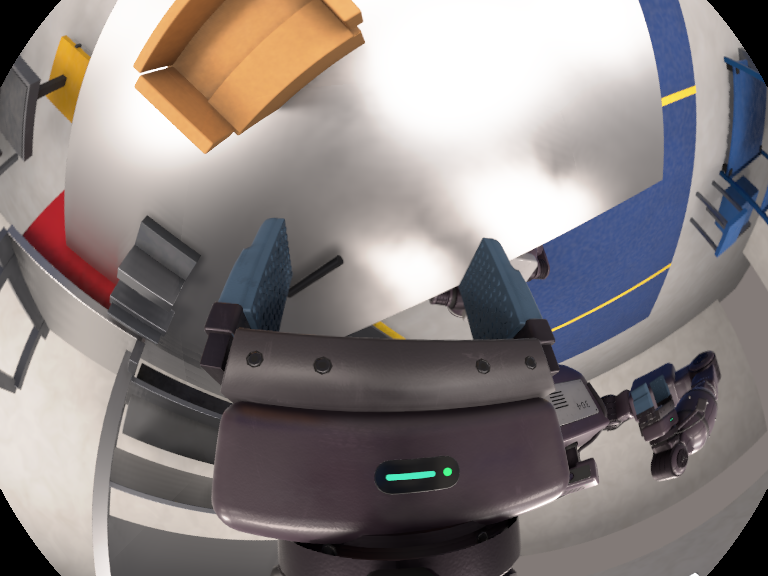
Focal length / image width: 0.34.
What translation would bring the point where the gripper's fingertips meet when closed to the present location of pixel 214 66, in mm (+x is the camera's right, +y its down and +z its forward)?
(-151, -181, 7)

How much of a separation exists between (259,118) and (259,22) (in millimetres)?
108

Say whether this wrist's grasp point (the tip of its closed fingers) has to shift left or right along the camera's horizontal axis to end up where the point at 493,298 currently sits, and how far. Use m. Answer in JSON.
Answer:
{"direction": "right", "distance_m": 0.049}

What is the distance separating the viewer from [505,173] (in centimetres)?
36.8

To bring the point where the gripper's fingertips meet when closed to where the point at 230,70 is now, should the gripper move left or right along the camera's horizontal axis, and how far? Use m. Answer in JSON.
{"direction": "left", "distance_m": 0.135}

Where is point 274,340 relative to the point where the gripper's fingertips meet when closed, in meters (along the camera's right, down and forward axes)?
(-0.028, 0.030, -0.067)

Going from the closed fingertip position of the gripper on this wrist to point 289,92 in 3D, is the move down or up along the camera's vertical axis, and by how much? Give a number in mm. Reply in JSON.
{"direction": "up", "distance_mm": 191}

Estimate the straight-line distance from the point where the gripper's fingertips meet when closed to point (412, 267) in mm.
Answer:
405

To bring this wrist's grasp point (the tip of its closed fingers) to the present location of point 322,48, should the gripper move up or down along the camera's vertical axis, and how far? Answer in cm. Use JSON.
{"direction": "up", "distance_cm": 17.4}

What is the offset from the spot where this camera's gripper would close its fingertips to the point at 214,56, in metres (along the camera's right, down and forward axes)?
(-0.149, -0.188, -0.001)

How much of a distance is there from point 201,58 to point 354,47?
166 millimetres

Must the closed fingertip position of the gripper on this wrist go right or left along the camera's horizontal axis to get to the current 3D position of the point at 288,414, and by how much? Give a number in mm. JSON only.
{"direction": "left", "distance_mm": 21}

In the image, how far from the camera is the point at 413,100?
0.286 m

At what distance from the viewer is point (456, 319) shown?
7.350 ft

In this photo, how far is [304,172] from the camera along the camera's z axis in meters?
0.362

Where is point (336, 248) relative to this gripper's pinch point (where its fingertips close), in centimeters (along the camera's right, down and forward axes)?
(-8.9, -5.8, 35.3)

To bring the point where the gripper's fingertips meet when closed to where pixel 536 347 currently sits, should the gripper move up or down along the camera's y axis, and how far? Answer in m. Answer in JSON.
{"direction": "down", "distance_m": 0.036}

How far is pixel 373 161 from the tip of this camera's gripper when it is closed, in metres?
0.284

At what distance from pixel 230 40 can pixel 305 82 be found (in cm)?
11.7

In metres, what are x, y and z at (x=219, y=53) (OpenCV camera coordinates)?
(-0.144, -0.206, 0.129)
